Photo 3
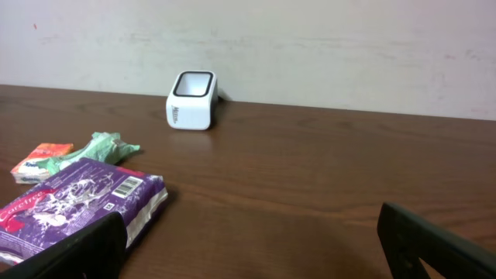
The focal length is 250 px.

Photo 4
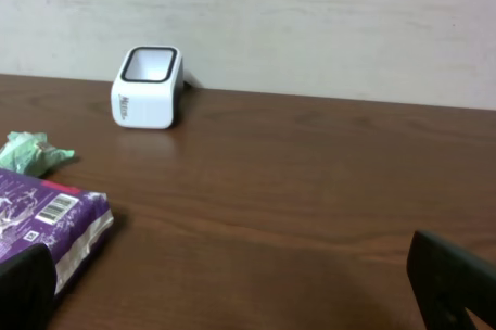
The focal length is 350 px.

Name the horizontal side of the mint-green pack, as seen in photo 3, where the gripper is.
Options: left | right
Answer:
right
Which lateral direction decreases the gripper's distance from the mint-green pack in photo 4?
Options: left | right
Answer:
left
